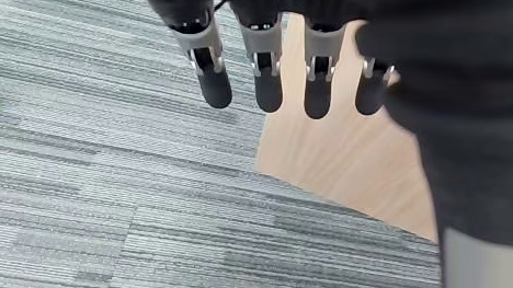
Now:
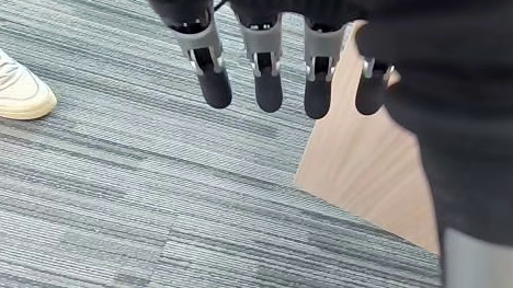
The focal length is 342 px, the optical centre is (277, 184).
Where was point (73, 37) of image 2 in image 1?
[12, 29]
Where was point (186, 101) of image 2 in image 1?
[139, 90]
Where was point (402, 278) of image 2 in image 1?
[367, 252]
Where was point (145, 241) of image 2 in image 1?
[104, 236]
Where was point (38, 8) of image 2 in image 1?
out of view
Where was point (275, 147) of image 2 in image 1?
[236, 133]
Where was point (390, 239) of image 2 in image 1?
[355, 216]
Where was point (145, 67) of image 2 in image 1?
[92, 57]
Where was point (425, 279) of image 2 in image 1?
[389, 251]
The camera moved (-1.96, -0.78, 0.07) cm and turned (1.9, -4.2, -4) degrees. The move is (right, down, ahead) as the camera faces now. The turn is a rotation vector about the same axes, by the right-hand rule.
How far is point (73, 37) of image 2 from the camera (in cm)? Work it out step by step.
Match in image 1: (12, 29)
Lens distortion: small
Corrected for the turn = (12, 29) rotated by (-1.9, 4.2, 4) degrees = (64, 34)
Shift in x = 64 - 73 = -9 px, too small to triangulate
Depth by eye ≈ 64.9 cm
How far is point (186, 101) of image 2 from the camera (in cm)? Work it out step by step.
Match in image 1: (139, 90)
Lens distortion: small
Corrected for the turn = (139, 90) rotated by (-1.9, 4.2, 4) degrees = (175, 96)
Shift in x = 175 - 186 = -11 px
Pixels from centre = 175 - 277 = -102 px
Depth = (focal length * move right - pixels from centre * move ahead) / shift = (342 * (-1.96) - (-102) * 0.07) / (-11) = (-670.32 - (-7.14)) / (-11) = -663.18 / (-11) = 60.3 cm
